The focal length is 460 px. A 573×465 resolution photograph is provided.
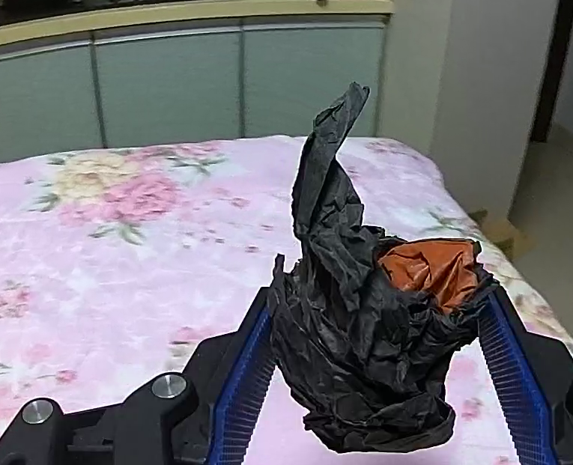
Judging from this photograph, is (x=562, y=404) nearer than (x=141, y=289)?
Yes

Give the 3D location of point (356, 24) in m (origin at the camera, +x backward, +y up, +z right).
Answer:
(-1.065, 0.520, 0.162)

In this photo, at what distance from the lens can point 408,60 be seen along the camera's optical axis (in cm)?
102.7

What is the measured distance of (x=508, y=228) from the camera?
45.18 inches

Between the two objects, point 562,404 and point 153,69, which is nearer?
point 562,404

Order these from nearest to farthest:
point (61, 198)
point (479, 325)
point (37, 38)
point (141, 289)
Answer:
point (479, 325)
point (141, 289)
point (61, 198)
point (37, 38)

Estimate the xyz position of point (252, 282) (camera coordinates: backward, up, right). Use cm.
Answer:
(-34.7, -3.8, -2.6)

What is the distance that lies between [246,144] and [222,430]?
47.4cm

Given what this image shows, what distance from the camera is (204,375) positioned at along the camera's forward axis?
88mm

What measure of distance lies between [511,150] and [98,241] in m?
1.042

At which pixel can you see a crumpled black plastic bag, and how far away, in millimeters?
(369, 362), 88 millimeters

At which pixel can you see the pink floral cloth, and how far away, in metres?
(40, 287), 0.335 metres

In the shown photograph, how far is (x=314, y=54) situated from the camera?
108.9 centimetres

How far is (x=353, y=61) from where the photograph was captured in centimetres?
112.2

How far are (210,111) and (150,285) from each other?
33.00 inches

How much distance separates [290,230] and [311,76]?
0.823 meters

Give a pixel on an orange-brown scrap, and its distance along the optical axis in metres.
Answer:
(428, 269), 0.103 metres

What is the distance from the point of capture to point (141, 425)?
72mm

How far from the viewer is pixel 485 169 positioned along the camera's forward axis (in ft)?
3.595

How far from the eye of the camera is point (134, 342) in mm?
300
